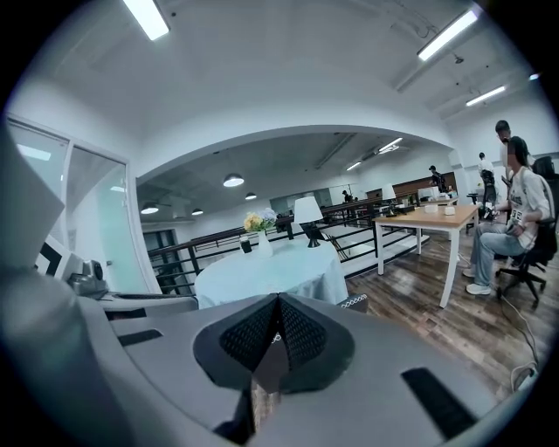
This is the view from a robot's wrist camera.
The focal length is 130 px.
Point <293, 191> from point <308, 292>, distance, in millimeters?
4690 mm
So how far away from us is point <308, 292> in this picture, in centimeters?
50.1 cm
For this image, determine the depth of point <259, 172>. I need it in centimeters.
487.4 cm
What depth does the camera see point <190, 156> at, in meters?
1.469 m
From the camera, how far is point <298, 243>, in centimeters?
115.3 cm
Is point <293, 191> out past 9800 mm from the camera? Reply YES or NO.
NO
